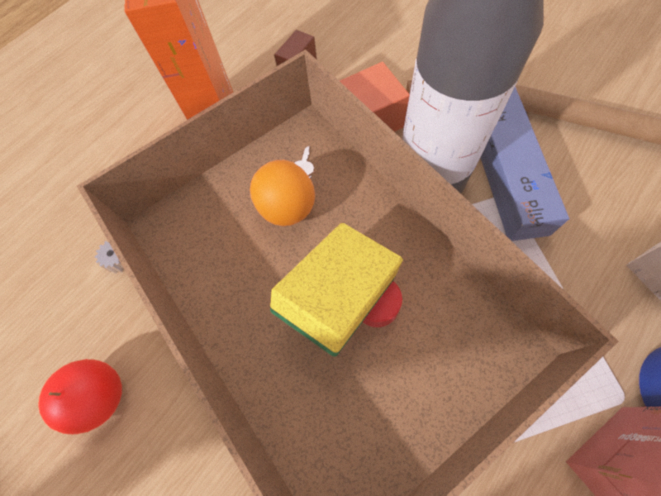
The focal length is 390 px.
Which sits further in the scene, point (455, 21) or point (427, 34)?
point (427, 34)

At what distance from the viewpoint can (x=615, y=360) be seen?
13.39 inches

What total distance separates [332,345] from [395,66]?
1.230 ft

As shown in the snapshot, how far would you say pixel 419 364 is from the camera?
34.4cm

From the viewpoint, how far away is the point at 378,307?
0.340 metres

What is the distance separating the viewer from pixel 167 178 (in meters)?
0.409

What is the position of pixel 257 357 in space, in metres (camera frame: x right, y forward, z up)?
(-0.067, 0.355, -0.100)

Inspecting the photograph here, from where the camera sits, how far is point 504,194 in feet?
1.249

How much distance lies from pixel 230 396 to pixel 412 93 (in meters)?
0.297

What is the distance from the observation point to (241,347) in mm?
359

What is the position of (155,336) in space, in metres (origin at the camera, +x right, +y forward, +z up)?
(-0.169, 0.373, -0.085)

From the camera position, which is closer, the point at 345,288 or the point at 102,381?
the point at 345,288

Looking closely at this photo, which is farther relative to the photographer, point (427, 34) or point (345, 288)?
point (345, 288)

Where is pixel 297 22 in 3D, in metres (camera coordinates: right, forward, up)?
(-0.045, 0.531, 0.310)

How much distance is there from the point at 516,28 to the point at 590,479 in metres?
0.323

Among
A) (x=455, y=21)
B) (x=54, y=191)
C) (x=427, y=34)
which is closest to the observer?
(x=455, y=21)

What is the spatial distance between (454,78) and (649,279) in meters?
0.273

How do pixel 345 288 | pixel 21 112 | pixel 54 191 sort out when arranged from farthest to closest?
1. pixel 21 112
2. pixel 54 191
3. pixel 345 288

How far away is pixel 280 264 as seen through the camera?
38.9 centimetres

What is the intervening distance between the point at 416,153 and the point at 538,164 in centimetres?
12.8

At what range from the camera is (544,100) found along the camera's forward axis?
425mm

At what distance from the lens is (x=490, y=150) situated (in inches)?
15.69

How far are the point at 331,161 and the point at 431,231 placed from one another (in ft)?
0.445
